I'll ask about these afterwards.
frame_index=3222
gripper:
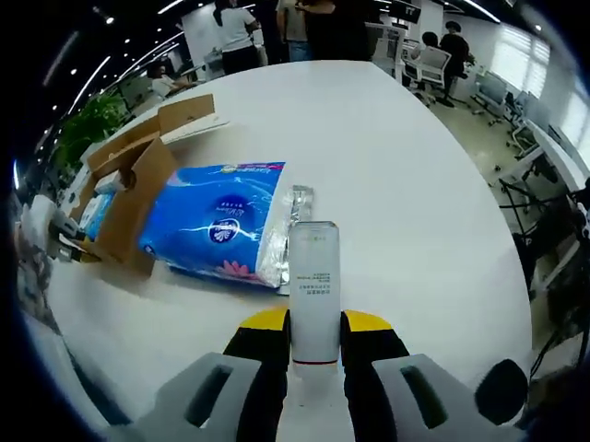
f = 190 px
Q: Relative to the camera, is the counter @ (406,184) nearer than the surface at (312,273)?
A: No.
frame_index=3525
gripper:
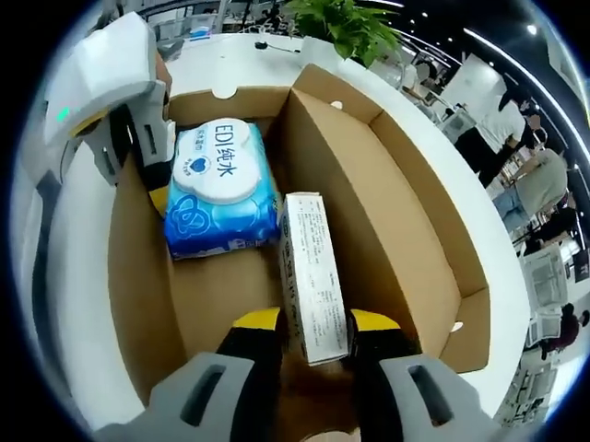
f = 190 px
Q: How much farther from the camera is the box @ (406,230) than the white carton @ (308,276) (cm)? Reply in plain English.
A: Around 3 cm deeper.
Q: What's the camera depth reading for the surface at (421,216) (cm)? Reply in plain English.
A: The camera is 19 cm from the surface at (421,216).
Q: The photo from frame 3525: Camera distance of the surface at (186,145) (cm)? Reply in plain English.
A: Close to 14 cm.
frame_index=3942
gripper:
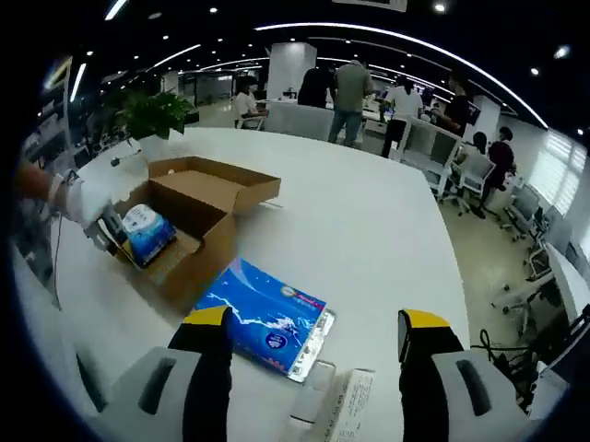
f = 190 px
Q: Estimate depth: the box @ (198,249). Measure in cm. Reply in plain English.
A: The camera is 23 cm from the box @ (198,249).
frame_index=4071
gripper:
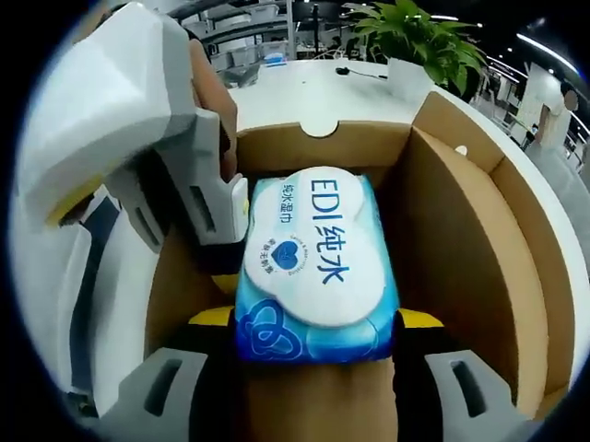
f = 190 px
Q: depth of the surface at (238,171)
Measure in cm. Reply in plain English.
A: It's about 15 cm away.
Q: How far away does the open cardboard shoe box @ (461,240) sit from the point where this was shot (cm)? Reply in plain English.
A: About 8 cm from the camera.
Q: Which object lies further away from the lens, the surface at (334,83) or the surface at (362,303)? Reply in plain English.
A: It would be the surface at (334,83).
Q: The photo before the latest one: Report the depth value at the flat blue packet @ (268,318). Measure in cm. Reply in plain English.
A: Maybe 19 cm.
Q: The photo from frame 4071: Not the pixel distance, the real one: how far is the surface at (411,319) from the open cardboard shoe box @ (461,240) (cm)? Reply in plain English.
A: Best guess: 5 cm.
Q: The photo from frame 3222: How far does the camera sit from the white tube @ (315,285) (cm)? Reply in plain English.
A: 10 cm.
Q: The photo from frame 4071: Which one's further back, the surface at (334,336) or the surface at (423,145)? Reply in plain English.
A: the surface at (423,145)
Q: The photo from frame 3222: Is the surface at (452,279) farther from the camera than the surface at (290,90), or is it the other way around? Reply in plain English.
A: My answer is the surface at (290,90).
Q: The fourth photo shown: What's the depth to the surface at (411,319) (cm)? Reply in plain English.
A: The surface at (411,319) sits about 8 cm away.
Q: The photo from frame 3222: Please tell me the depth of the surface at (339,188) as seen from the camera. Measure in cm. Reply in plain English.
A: The depth is 21 cm.
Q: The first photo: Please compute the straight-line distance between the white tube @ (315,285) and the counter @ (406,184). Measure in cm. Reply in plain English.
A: About 18 cm apart.
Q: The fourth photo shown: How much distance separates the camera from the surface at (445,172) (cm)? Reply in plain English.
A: 10 cm.
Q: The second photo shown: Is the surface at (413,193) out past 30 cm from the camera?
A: No.
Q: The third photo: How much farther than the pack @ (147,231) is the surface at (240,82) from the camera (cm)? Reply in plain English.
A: It's 186 cm deeper.
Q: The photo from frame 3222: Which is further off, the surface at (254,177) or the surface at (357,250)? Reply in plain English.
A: The farther one is the surface at (357,250).
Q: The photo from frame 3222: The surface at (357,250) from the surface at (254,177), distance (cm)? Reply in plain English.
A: Roughly 11 cm in a straight line.
